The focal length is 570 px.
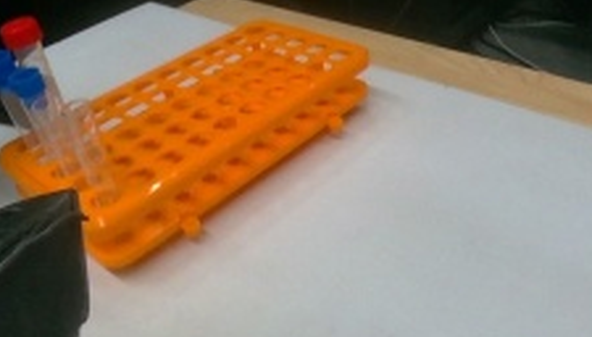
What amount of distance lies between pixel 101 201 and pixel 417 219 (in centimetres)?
18.2

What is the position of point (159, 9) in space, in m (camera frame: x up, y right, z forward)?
(0.184, -0.158, 0.665)

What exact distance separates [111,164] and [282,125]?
0.119 m

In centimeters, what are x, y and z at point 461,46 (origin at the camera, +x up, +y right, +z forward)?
(39.4, 53.5, 184.9)

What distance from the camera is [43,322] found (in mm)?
75

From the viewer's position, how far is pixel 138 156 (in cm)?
34.3

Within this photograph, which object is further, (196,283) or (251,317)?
(196,283)

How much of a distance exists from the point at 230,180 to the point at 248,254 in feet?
0.170

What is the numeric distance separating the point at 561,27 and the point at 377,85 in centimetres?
172.3

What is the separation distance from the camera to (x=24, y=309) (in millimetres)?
72

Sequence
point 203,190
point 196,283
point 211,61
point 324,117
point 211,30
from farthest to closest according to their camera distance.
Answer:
point 211,30, point 211,61, point 324,117, point 203,190, point 196,283

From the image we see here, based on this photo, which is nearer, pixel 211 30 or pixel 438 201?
pixel 438 201

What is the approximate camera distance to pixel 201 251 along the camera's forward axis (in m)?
0.339

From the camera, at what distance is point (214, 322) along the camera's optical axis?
29.6cm

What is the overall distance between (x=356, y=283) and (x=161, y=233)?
0.114m

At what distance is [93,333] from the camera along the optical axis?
0.298 metres

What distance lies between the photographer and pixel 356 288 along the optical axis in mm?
305

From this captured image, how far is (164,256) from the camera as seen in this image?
340mm

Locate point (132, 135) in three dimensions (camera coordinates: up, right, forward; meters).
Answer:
(0.021, -0.105, 0.369)

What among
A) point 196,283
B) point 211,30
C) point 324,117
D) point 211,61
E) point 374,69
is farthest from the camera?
point 211,30

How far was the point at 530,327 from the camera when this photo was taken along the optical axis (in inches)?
10.77

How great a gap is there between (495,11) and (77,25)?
4.509 ft

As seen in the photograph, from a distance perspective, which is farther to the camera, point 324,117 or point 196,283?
point 324,117
